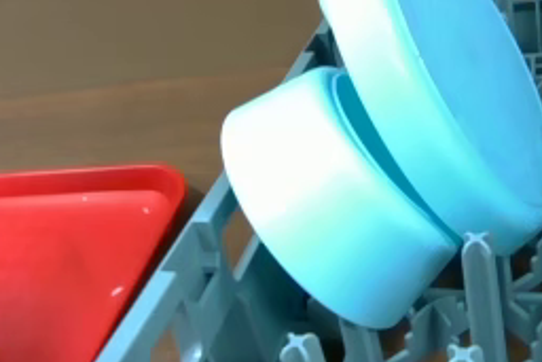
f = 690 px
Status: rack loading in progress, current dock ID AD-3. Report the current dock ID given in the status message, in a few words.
Dock AD-3
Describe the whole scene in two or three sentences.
Two light blue, rounded pieces of dishware lean against each other in a grey-blue rack with upright prongs. To the left, a red tray with a raised rim lies on a brown wooden-looking surface.
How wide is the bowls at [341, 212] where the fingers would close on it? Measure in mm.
about 53 mm
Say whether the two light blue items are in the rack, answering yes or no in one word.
Yes
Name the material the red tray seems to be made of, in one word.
Plastic
